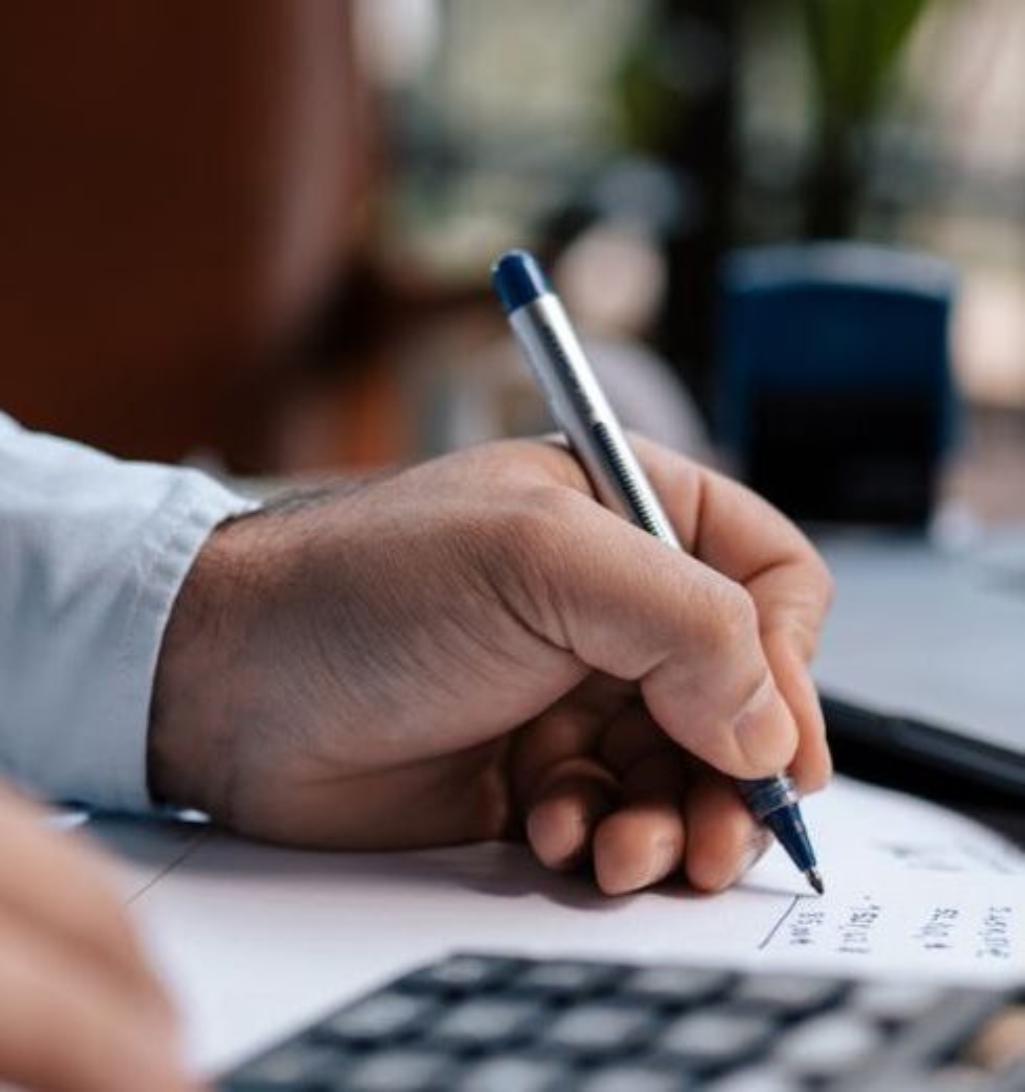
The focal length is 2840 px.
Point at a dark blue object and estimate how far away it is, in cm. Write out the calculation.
Pixel: (837, 377)
Opposite edges: (816, 245), (860, 519)
Apparent size = √((860 − 816)² + (519 − 245)²) = 278 px
Actual size ≈ 8.2 cm
Depth = focal length × actual size ÷ apparent size = 2840 × 8.2 ÷ 278 = 83.8 cm
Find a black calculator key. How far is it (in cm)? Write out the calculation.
Pixel: (379, 1017)
Opposite edges: (319, 1032), (438, 1005)
Apparent size = √((438 − 319)² + (1032 − 1005)²) = 122 px
Actual size ≈ 1.8 cm
Depth = focal length × actual size ÷ apparent size = 2840 × 1.8 ÷ 122 = 41.9 cm
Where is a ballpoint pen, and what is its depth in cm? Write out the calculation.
Pixel: (618, 478)
Opposite edges: (511, 252), (818, 892)
Apparent size = √((818 − 511)² + (892 − 252)²) = 710 px
Actual size ≈ 13.7 cm
Depth = focal length × actual size ÷ apparent size = 2840 × 13.7 ÷ 710 = 54.8 cm
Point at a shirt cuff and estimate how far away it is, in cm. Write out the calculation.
Pixel: (149, 630)
Opposite edges: (103, 806), (195, 471)
Apparent size = √((195 − 103)² + (806 − 471)²) = 347 px
Actual size ≈ 6.5 cm
Depth = focal length × actual size ÷ apparent size = 2840 × 6.5 ÷ 347 = 53.2 cm
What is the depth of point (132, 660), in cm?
53.0
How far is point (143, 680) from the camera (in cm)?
53.0
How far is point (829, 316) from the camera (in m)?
0.857
